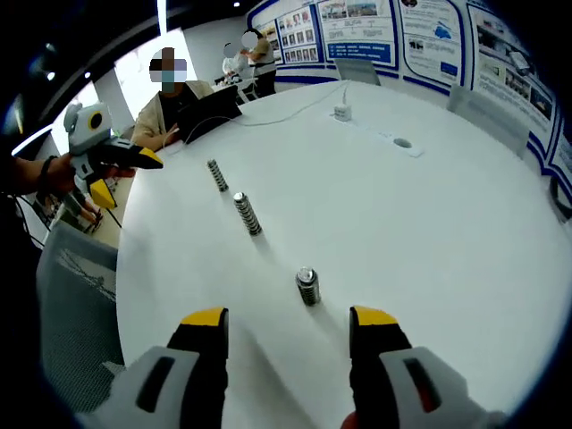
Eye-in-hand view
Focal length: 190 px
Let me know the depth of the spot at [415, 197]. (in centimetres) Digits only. 21.8
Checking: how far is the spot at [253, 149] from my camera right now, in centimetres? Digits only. 36.7
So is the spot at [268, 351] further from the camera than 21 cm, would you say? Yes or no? No
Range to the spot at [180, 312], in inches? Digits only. 6.6
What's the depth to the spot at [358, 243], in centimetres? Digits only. 19.2
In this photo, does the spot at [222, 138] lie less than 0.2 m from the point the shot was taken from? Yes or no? No
